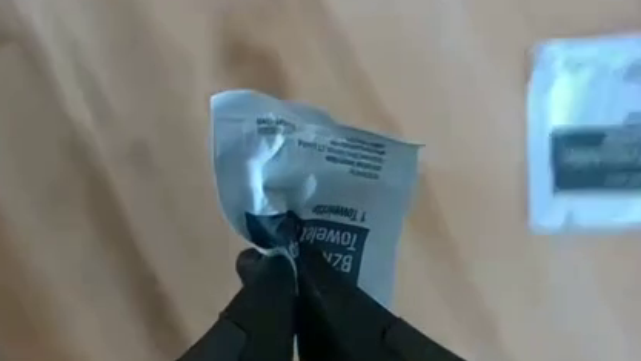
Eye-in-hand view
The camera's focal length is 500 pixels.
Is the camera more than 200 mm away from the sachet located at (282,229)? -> Nope
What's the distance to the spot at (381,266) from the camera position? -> 120 mm
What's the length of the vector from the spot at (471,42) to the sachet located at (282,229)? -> 92 mm
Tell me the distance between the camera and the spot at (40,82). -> 166 mm
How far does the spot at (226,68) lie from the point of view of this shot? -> 162 mm
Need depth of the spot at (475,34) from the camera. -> 158 mm
